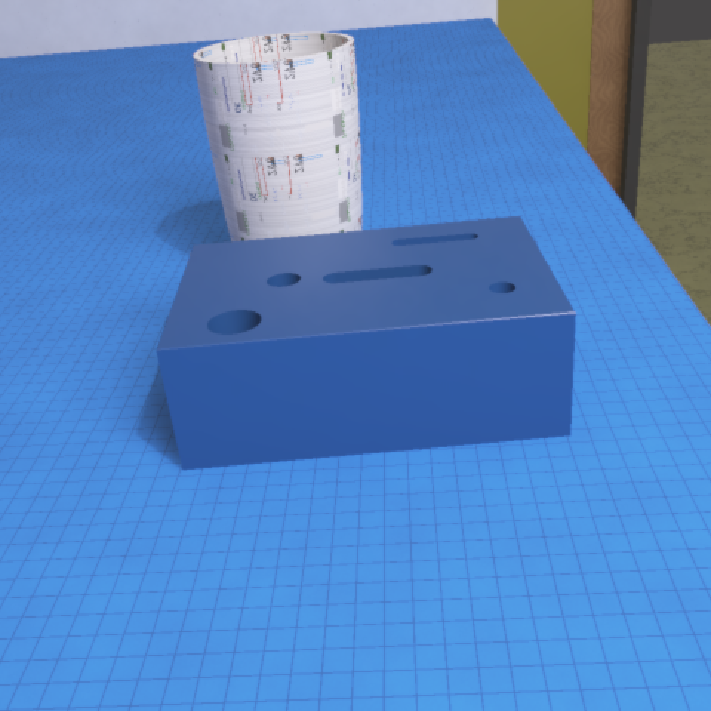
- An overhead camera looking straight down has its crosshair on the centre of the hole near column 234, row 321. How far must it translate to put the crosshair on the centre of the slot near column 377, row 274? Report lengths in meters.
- 0.084m
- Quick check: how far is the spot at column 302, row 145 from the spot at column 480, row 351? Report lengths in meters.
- 0.220m
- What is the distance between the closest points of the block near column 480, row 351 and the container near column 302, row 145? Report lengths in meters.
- 0.064m
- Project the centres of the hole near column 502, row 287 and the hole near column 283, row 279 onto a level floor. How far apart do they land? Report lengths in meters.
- 0.116m
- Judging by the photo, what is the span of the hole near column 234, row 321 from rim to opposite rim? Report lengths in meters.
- 0.027m
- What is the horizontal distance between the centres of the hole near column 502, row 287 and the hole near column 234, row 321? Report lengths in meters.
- 0.134m
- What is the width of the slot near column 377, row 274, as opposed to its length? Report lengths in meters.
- 0.015m
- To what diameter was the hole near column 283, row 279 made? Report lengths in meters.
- 0.019m
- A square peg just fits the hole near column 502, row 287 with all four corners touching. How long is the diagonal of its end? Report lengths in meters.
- 0.013m
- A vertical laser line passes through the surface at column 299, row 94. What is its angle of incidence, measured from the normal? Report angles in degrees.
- 89°
